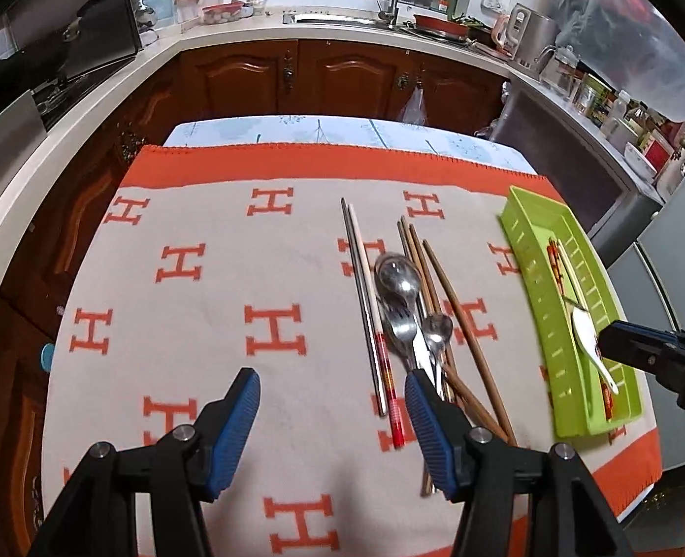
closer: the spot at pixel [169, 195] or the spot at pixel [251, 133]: the spot at pixel [169, 195]
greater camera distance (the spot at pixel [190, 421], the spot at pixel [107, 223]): the spot at pixel [107, 223]
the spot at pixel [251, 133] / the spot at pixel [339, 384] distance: 39 centimeters
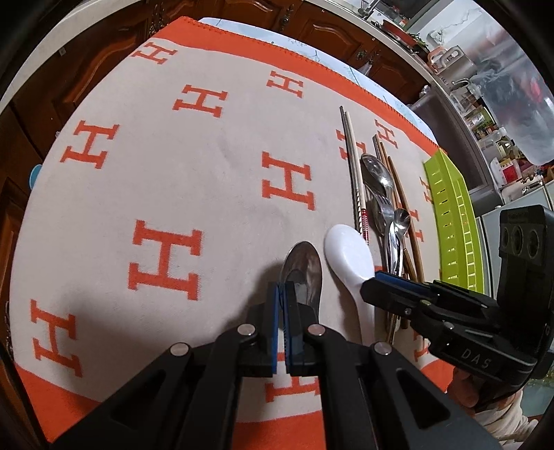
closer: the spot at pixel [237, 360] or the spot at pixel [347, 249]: the spot at pixel [237, 360]
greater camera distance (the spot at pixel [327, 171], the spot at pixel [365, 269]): the spot at pixel [327, 171]
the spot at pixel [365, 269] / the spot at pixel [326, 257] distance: 3 centimeters
